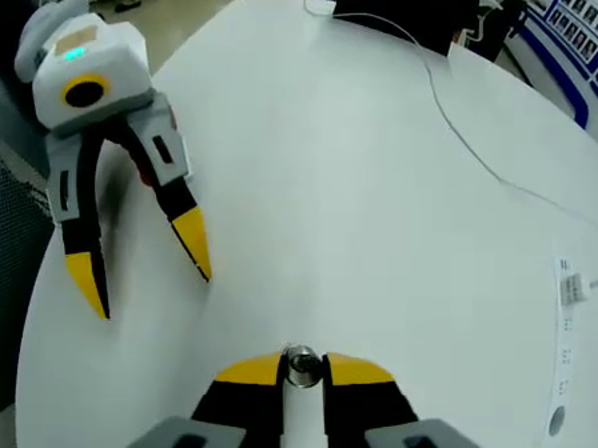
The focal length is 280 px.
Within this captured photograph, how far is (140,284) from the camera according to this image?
19.5 centimetres

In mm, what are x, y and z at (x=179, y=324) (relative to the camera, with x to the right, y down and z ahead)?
(-89, 75, 187)

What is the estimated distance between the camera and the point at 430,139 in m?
0.298

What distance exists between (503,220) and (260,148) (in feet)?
0.925

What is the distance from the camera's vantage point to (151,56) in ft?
4.518

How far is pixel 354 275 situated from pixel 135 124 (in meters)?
0.196

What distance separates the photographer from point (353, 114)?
29.6 cm

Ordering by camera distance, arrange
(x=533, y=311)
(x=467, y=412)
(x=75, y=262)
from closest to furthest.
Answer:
(x=75, y=262) < (x=467, y=412) < (x=533, y=311)

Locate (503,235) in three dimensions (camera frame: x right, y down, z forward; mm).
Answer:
(230, 13, 256)

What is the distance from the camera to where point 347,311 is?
20.7cm

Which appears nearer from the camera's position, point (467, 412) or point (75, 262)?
point (75, 262)

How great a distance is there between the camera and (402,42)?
40.2cm

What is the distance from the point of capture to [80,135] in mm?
141

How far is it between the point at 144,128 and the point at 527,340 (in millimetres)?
395

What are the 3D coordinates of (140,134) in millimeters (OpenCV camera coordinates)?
(-102, -58, 154)

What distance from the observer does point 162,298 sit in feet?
0.634

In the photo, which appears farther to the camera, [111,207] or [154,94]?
[111,207]

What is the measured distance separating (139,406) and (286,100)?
0.326m

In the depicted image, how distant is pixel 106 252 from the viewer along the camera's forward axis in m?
0.200

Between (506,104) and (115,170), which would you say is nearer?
(115,170)

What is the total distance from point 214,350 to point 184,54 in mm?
369

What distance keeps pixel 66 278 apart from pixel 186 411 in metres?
0.155

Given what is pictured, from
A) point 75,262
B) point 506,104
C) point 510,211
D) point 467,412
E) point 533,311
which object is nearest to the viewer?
point 75,262
